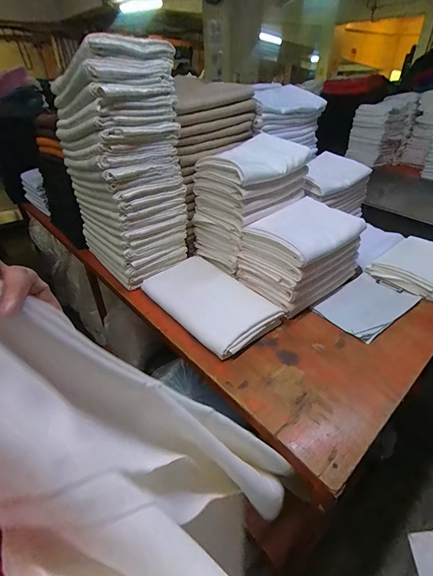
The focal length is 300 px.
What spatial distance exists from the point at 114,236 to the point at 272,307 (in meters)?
0.583

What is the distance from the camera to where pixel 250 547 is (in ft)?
3.544

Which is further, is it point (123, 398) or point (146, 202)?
point (146, 202)

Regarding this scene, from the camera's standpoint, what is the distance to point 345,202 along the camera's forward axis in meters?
1.361

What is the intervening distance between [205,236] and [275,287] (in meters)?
0.403

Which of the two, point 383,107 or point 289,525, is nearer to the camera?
point 289,525

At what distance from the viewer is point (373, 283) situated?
3.739 feet

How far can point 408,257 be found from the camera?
1.240m

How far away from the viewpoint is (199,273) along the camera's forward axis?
1132 mm

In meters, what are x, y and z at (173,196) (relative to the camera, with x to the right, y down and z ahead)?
(-0.151, -0.323, 1.059)

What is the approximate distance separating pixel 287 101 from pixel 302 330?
100.3 centimetres

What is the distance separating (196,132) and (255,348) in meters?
0.783

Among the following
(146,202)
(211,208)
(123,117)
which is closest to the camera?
(123,117)

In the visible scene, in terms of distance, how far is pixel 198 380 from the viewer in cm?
125.2

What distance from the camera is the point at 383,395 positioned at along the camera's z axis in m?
0.731

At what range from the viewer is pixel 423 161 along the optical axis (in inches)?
90.66

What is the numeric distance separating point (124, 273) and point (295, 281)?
59.6 centimetres

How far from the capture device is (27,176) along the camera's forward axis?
169.4 cm

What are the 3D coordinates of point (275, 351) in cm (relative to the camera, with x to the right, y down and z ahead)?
(17.1, 18.6, 86.8)

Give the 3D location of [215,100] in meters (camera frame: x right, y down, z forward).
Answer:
(-0.004, -0.674, 1.076)

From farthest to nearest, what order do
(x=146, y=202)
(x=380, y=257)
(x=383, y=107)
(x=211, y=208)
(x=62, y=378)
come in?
(x=383, y=107)
(x=380, y=257)
(x=211, y=208)
(x=146, y=202)
(x=62, y=378)

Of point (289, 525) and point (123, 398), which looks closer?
point (123, 398)

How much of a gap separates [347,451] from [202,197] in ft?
2.974
